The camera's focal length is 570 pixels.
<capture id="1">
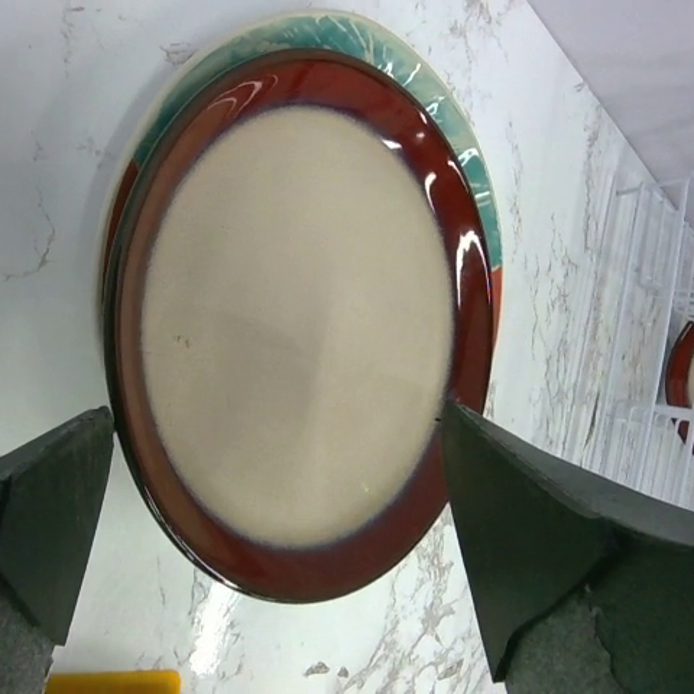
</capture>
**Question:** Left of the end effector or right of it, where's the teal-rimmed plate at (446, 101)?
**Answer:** Pretty sure it's right.

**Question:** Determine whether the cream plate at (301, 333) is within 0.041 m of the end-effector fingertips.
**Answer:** No.

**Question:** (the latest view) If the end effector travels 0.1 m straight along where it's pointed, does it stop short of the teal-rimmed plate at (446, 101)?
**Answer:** Yes.

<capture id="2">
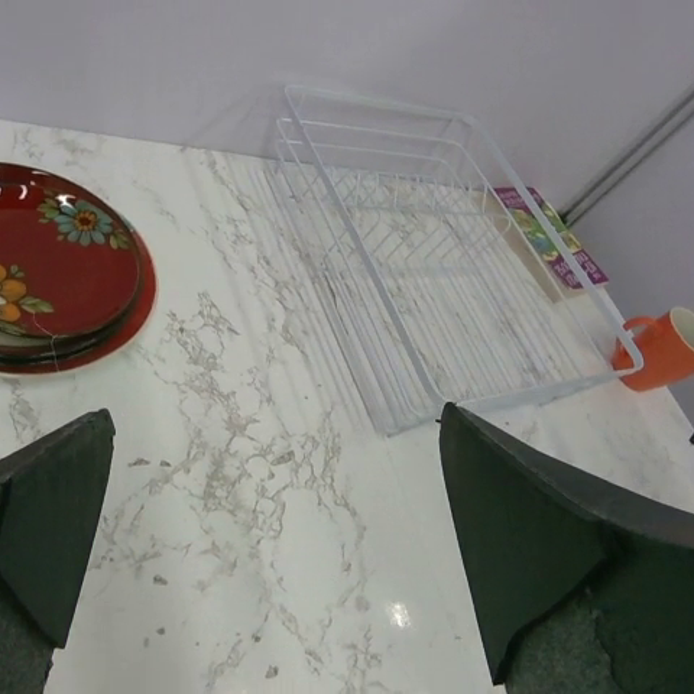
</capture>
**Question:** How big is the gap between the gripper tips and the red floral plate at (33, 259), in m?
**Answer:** 0.381 m, roughly.

